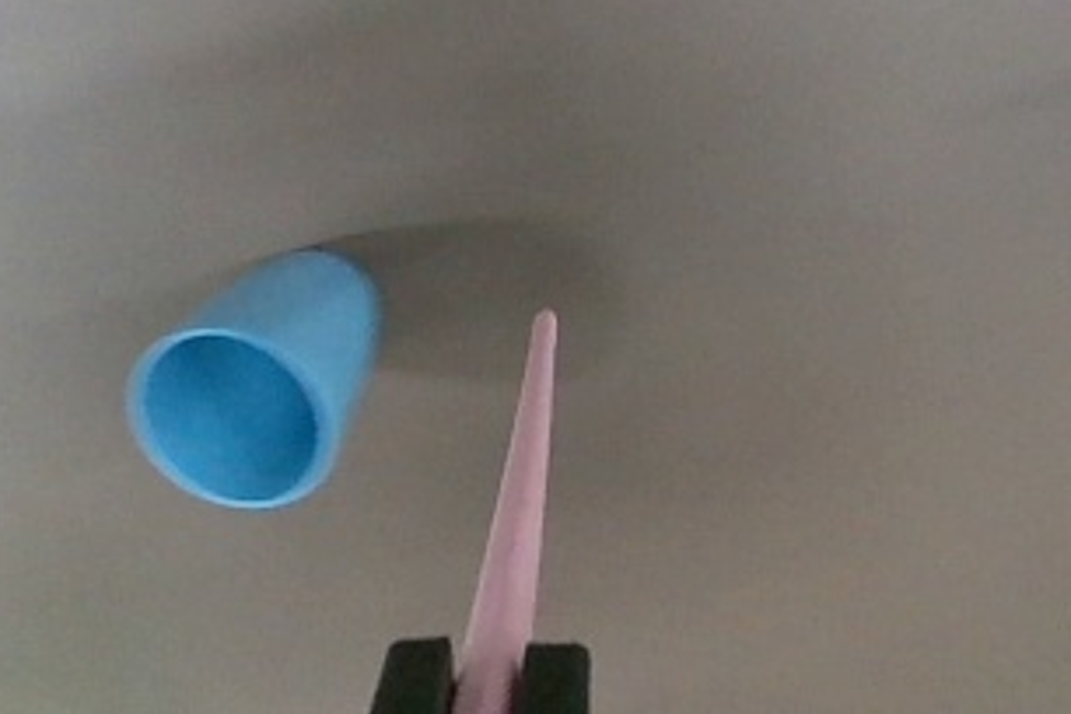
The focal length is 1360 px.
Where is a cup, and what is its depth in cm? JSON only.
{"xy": [246, 393], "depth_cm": 55.4}
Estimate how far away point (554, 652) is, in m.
0.154
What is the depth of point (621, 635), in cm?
65.1
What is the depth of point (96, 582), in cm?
68.2
